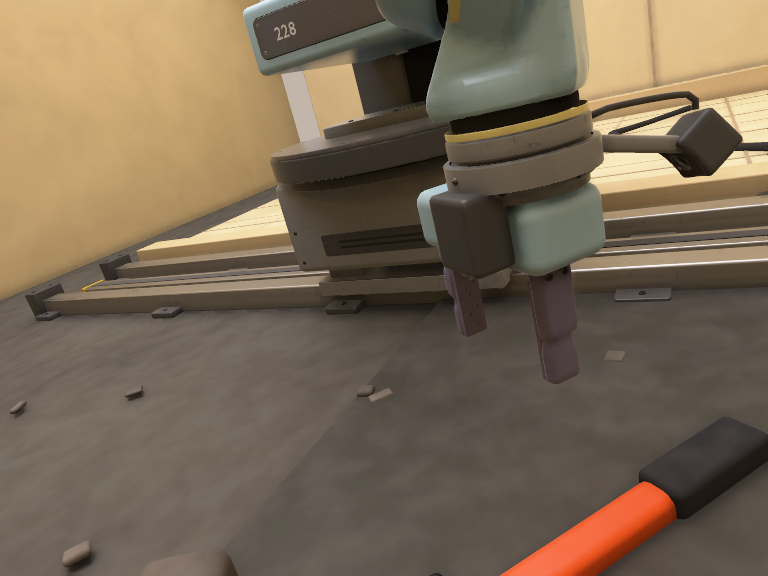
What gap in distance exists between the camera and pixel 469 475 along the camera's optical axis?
422 mm

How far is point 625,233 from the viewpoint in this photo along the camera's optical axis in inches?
32.14

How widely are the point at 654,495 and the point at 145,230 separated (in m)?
2.057

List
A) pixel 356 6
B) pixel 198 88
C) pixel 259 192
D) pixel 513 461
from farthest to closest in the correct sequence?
1. pixel 259 192
2. pixel 198 88
3. pixel 356 6
4. pixel 513 461

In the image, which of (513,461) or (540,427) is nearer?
(513,461)

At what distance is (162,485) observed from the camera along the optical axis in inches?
20.65

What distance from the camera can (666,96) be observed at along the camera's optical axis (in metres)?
0.254

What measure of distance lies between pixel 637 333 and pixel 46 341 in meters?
1.076

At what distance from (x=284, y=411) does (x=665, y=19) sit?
1.863 metres

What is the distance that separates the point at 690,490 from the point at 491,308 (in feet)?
1.251

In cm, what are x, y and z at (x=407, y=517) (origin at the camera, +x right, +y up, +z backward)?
(1.7, -16.6, -39.7)

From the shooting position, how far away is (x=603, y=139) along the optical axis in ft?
0.816

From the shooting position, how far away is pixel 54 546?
478 millimetres

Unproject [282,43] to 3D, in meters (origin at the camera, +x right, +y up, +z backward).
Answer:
(-0.121, 0.291, -0.651)

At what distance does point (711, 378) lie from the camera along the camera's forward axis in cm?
46.1

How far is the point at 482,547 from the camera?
0.356 meters

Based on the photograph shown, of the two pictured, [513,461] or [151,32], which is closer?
[513,461]

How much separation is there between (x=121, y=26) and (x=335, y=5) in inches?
70.99

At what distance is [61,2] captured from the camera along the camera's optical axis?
5.994 ft

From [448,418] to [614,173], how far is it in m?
0.887

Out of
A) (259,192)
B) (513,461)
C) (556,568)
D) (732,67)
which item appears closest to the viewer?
(556,568)

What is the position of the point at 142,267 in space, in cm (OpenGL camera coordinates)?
(-60.8, 5.2, -137.7)

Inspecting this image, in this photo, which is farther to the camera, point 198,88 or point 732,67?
point 198,88
